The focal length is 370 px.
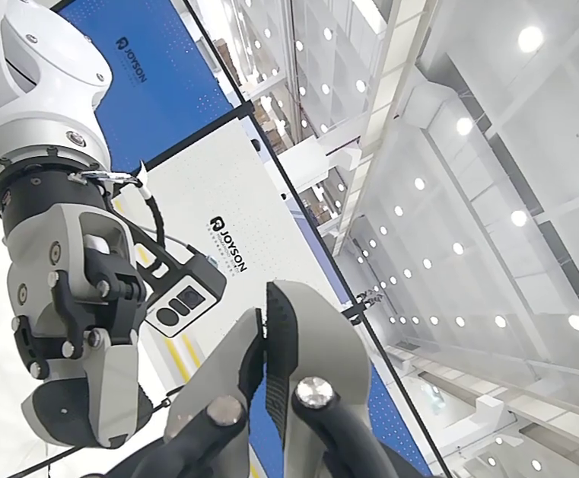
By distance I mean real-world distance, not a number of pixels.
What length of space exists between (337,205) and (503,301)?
3.27 metres

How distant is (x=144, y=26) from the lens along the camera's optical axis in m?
2.02

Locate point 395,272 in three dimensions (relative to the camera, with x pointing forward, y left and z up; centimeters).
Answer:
(778.3, -214.5, -76.0)

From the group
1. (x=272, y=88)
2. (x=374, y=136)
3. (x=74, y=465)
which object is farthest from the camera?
(x=272, y=88)

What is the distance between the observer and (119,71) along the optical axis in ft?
6.57

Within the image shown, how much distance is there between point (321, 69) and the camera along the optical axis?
6530 millimetres

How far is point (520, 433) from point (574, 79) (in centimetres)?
464.8

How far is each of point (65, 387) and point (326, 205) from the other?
23.322 ft

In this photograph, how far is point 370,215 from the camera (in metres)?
7.76

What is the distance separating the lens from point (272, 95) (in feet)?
23.56

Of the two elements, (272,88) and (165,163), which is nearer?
(165,163)

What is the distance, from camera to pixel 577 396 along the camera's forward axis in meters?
4.58

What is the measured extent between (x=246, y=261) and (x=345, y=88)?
5319mm

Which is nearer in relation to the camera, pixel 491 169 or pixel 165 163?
pixel 165 163

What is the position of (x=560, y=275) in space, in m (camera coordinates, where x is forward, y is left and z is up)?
(4.369, -3.170, -0.441)

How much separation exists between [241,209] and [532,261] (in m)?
4.33

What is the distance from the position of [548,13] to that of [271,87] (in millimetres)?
4553

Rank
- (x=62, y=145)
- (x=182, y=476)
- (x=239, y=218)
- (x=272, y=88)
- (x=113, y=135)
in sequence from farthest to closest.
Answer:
(x=272, y=88) > (x=113, y=135) > (x=239, y=218) > (x=62, y=145) > (x=182, y=476)

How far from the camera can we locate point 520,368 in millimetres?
5434

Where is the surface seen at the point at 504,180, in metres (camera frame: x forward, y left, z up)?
(4.580, -2.550, 0.665)

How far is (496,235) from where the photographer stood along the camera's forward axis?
4.96 meters

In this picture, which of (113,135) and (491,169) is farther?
(491,169)

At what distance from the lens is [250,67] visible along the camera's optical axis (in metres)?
7.16
